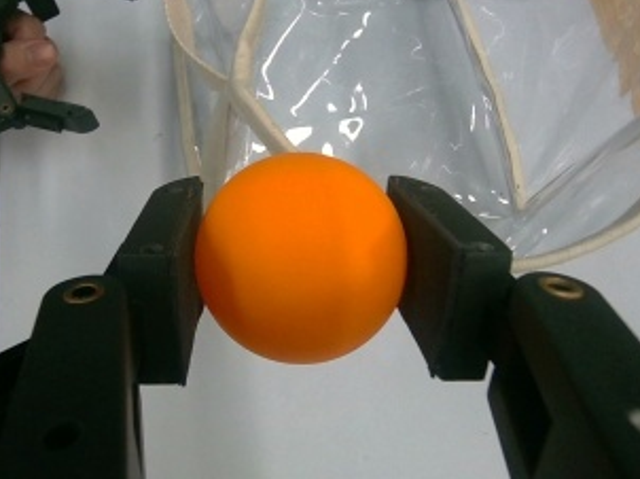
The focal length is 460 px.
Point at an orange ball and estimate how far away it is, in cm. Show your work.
Pixel: (301, 240)
Opposite edges: (227, 183), (375, 332)
Size in pixels = sqrt((375 - 227)^2 + (332 - 183)^2) = 210 px
True size ≈ 4.2 cm
Depth = focal length * true size / size in pixels = 460 * 4.2 / 210 = 9.2 cm
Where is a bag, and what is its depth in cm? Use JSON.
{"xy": [507, 85], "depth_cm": 35.4}
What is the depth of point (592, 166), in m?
0.337
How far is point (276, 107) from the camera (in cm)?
37.0
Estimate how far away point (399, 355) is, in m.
0.313
